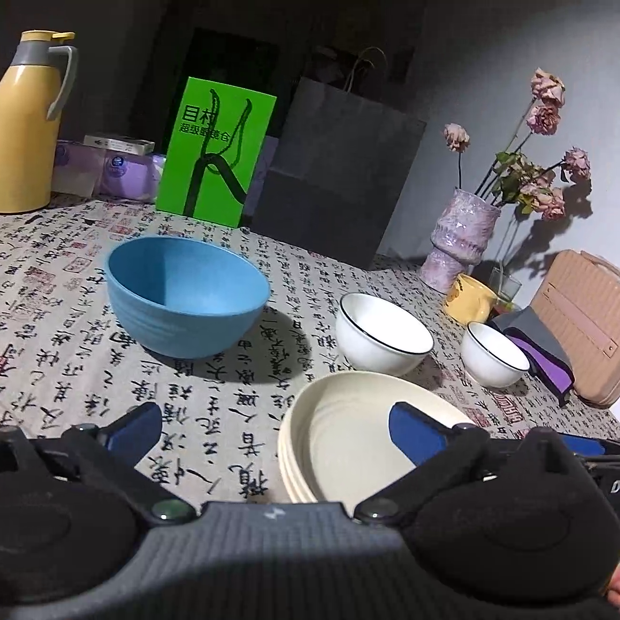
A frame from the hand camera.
Q1. Determine the distance from the blue bowl @ <186, 298> to the bigger white bowl @ <369, 317>. [cm]
A1. approx. 22 cm

Q2. I'm wondering whether the blue bowl @ <186, 298> is less wide than 6.7 cm. Return a boolean.
A2. false

Q3. Please tell me the depth of the blue bowl @ <186, 298> as seen from the camera. [cm]
A3. approx. 38 cm

